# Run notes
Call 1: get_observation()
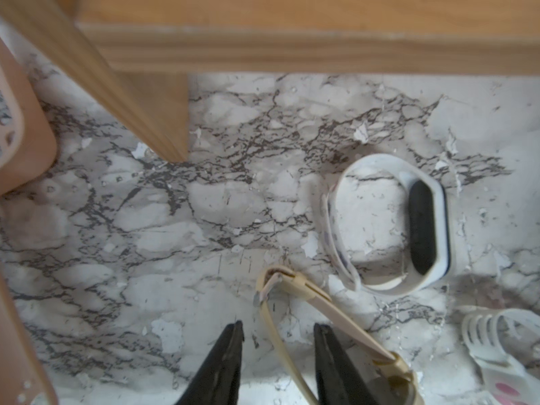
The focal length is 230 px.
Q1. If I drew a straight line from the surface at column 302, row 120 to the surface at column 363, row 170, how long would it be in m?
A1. 0.044 m

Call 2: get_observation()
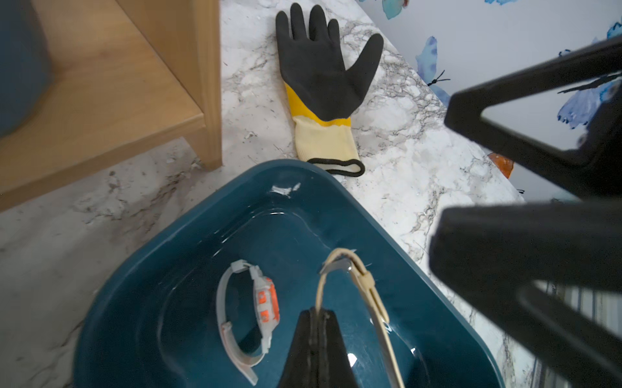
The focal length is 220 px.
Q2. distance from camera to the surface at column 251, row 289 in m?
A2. 0.172 m

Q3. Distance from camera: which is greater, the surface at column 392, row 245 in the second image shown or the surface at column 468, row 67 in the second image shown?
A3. the surface at column 468, row 67 in the second image shown

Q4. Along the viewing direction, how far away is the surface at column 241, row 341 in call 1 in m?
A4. 0.097 m

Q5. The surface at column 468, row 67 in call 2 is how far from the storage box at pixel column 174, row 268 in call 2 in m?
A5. 0.497 m

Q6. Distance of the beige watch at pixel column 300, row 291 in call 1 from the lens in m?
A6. 0.113 m

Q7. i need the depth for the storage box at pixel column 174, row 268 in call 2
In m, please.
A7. 0.140 m

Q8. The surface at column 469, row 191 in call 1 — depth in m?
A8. 0.129 m

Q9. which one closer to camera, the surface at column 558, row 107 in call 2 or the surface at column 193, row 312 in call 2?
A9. the surface at column 193, row 312 in call 2

